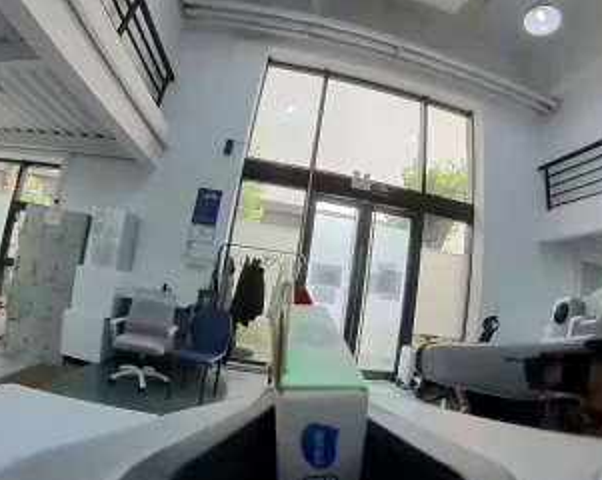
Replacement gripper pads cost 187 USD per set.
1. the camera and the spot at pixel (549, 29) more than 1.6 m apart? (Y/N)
Y
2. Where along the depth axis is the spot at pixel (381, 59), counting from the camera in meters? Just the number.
4.18
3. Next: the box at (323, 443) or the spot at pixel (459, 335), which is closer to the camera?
box at (323, 443)
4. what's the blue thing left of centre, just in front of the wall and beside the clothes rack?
It's a blue chair.
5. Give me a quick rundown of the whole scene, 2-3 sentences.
A bright, high-ceilinged room with white walls and a tall window and glass door at the back. A white and green carton is held up front between the gripper's jaws. Behind it are chairs, a clothes rack and some pale cabinets or boxes on the left, with white equipment on the right.
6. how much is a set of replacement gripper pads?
A set costs 187 USD.
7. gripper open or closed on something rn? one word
Closed
